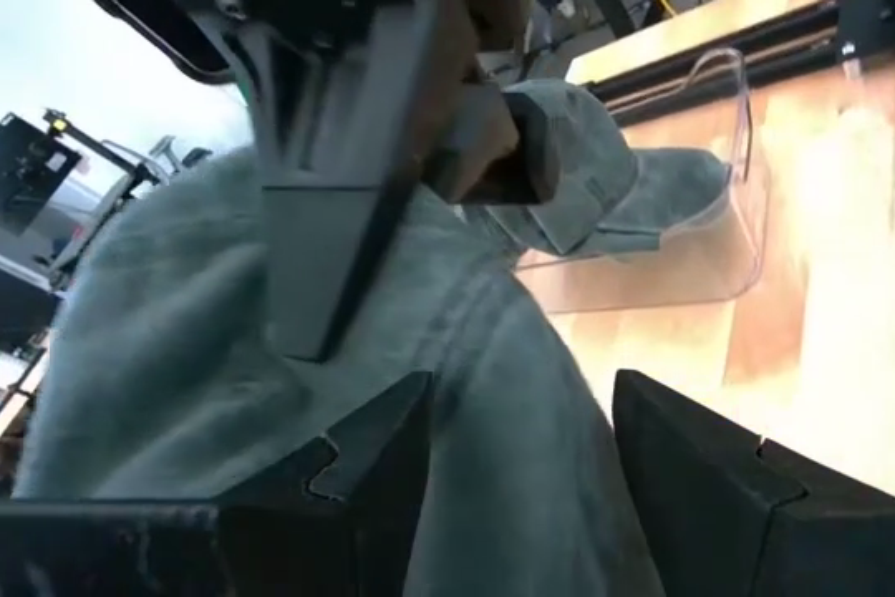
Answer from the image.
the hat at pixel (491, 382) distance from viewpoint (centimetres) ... 11
